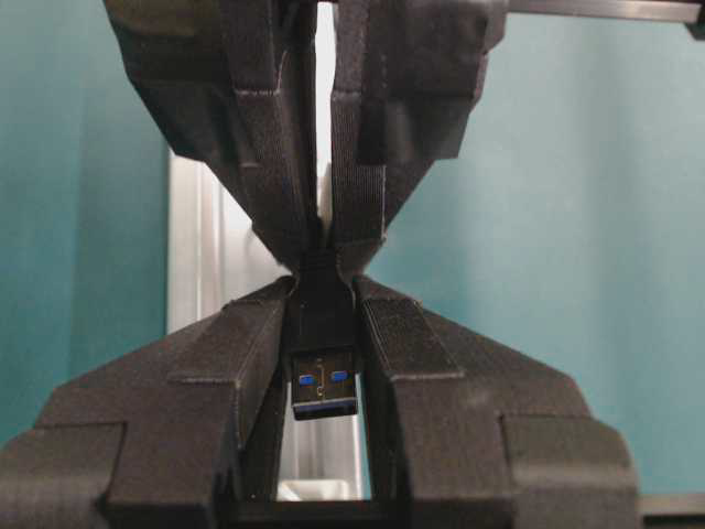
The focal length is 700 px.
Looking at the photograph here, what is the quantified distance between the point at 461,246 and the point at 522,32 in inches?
3.62

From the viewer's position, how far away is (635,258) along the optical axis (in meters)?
0.246

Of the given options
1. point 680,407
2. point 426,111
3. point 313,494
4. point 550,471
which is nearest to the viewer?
point 550,471

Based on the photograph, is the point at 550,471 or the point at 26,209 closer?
the point at 550,471

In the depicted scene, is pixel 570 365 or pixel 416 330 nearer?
pixel 416 330

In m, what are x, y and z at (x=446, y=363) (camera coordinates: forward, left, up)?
(0.092, -0.014, -0.014)

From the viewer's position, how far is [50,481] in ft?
0.232

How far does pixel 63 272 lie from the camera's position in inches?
9.96

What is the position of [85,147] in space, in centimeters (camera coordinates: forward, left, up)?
(26.7, 9.7, 4.3)

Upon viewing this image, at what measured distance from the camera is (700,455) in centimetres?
22.7

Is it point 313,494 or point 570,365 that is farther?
point 570,365

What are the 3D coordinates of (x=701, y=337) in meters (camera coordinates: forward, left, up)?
(0.238, -0.123, -0.027)

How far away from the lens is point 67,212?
10.23 inches

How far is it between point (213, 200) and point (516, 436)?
18.6cm

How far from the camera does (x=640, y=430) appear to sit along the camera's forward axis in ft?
0.755

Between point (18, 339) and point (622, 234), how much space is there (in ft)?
0.713

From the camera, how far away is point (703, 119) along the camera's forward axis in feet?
0.854

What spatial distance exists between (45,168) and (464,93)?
0.697ft

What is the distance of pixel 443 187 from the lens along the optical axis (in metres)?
0.256

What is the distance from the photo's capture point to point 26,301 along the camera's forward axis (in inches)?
9.86

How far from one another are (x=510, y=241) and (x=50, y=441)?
0.198 metres

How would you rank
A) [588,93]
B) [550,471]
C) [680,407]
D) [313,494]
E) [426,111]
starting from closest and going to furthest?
[550,471] → [426,111] → [313,494] → [680,407] → [588,93]

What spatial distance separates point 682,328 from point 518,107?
0.099 metres
